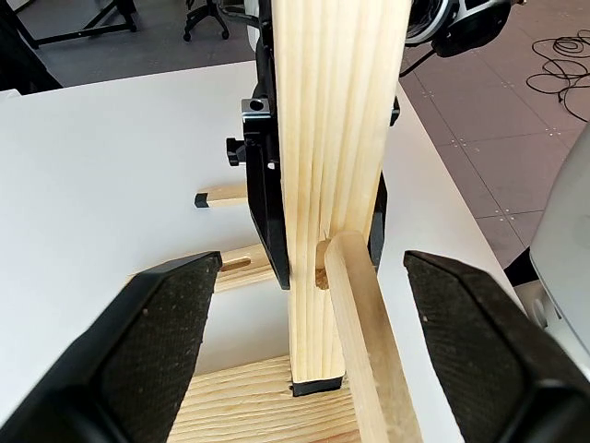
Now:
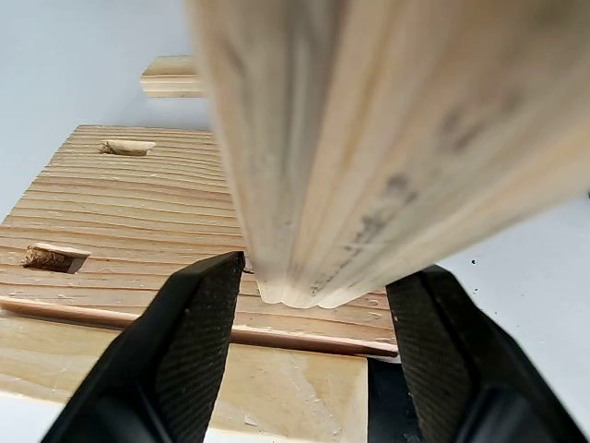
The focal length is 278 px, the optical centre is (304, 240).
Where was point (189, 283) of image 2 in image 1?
on the gripper
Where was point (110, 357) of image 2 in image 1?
on the gripper
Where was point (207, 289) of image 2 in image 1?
on the gripper
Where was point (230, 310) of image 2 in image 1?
on the gripper
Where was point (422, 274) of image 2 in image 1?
on the gripper
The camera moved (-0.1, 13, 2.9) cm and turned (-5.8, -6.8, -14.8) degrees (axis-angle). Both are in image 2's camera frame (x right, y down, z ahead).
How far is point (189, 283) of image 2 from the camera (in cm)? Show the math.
Same point in image 1: it moves with the camera, so can't triangulate
Depth by eye ≈ 6.9 cm
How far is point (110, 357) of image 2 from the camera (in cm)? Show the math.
Same point in image 1: it moves with the camera, so can't triangulate
Depth by eye ≈ 5.4 cm
